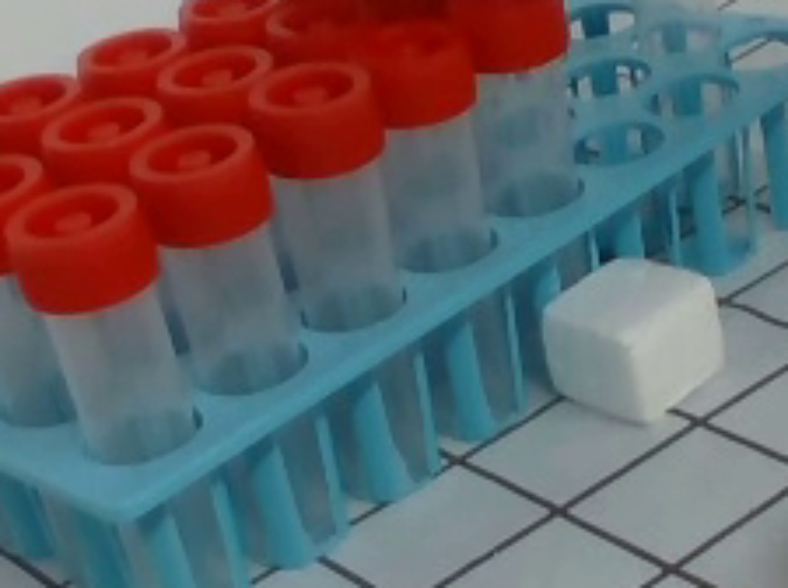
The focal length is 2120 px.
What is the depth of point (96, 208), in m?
0.463
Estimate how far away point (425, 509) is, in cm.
54.7
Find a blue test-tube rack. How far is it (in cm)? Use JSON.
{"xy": [169, 533], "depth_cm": 48.6}
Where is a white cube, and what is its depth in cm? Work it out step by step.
Position in the image: (635, 334)
Edges: (544, 341), (723, 341)
Apparent size = 723 - 544 = 179 px
True size ≈ 4.8 cm
Depth = focal length · true size / apparent size = 2120 · 4.8 / 179 = 56.8 cm
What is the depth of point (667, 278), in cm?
56.2
